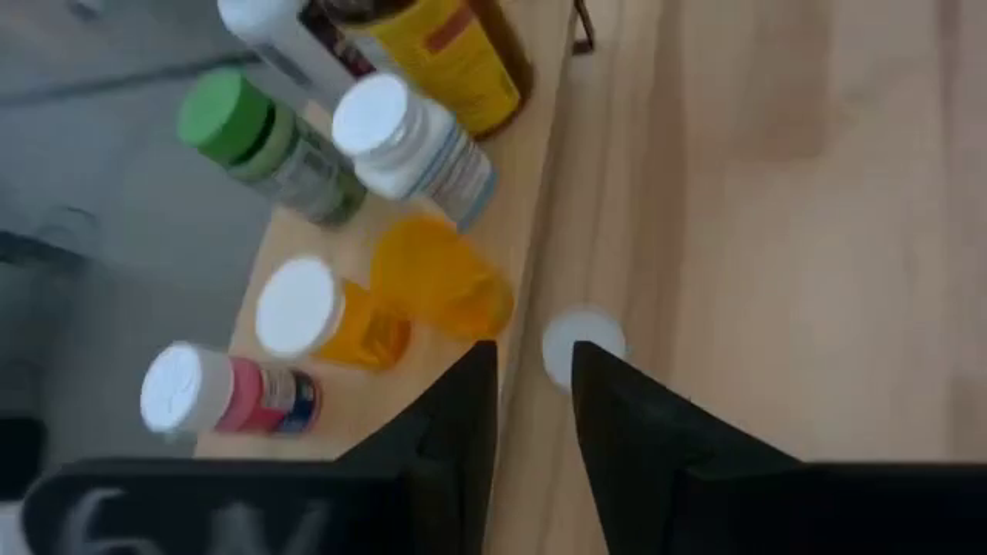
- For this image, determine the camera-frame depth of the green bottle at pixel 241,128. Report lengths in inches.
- 9.4 inches
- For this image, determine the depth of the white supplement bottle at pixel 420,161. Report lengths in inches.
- 8.7 inches
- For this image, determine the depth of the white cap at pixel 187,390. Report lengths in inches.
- 8.4 inches
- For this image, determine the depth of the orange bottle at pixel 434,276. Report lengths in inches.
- 8.0 inches
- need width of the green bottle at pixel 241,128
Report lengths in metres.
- 0.044 metres
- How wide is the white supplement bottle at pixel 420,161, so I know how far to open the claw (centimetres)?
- 4.8 centimetres
